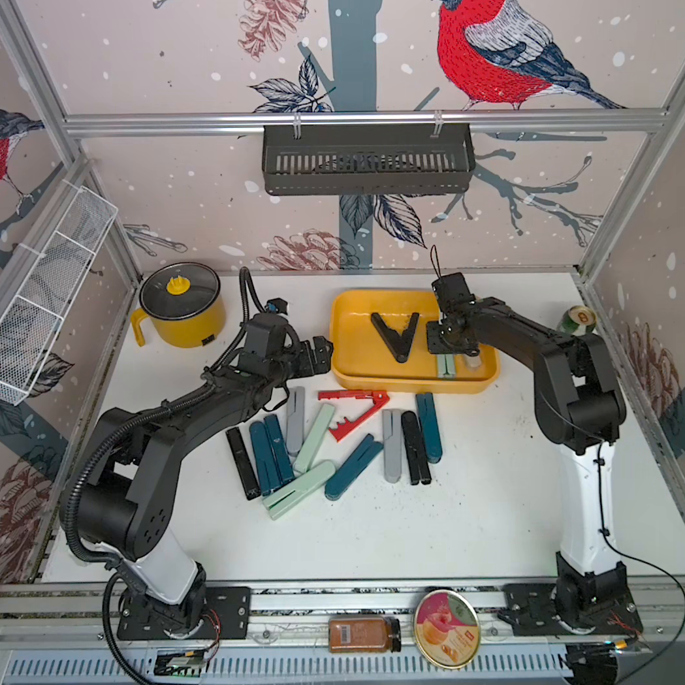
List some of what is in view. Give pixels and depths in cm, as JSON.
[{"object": "dark teal right pruning pliers", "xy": [427, 414], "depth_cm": 95.1}, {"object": "dark teal angled pruning pliers", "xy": [368, 447], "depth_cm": 91.0}, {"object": "red open pruning pliers", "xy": [346, 428], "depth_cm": 93.9}, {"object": "round pink tin lid", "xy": [447, 622], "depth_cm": 70.6}, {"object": "yellow plastic storage box", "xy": [361, 362], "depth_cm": 105.4}, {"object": "yellow electric cooking pot", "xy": [183, 302], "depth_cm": 101.8}]
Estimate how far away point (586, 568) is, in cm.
64.0
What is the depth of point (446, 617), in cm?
70.8
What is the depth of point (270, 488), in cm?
86.5
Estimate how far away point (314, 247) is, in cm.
122.6
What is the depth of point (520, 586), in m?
0.764
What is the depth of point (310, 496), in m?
0.861
